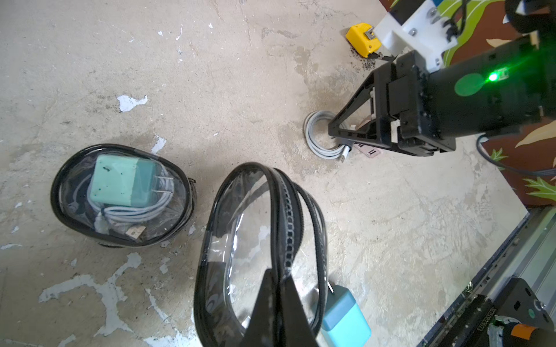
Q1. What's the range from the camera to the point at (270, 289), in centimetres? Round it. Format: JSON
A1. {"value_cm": 8}

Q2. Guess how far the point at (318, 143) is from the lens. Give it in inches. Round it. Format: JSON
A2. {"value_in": 11}

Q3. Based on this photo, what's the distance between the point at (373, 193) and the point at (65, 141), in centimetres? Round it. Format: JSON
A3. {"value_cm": 36}

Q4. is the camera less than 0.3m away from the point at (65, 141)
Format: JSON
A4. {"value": true}

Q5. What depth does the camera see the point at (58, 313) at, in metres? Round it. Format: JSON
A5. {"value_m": 0.16}

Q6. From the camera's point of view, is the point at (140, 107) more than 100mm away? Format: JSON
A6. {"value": true}

